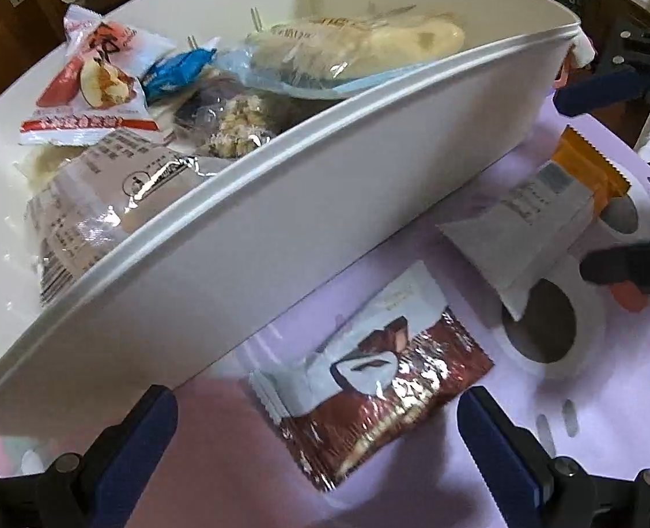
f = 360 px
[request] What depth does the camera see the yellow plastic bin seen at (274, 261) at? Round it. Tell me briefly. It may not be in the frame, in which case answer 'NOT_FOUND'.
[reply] NOT_FOUND
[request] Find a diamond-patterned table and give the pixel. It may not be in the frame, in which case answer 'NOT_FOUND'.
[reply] NOT_FOUND
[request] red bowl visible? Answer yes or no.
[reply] No
